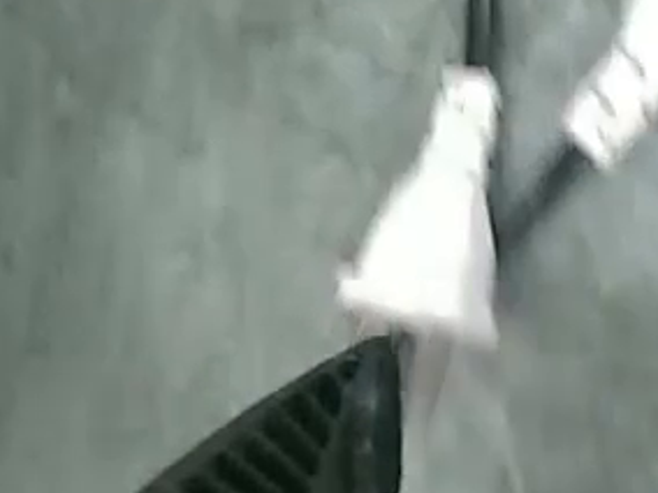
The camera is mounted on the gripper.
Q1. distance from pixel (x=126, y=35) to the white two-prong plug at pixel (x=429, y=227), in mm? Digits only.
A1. 58

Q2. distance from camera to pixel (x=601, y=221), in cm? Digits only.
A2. 17

